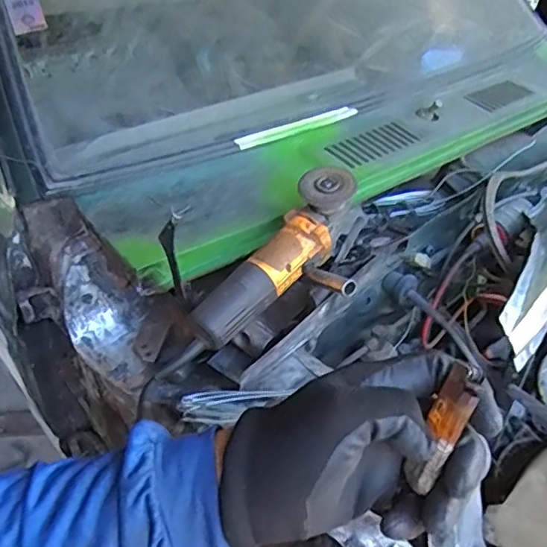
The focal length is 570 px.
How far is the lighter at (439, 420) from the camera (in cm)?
32.1
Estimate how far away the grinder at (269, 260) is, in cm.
68.9
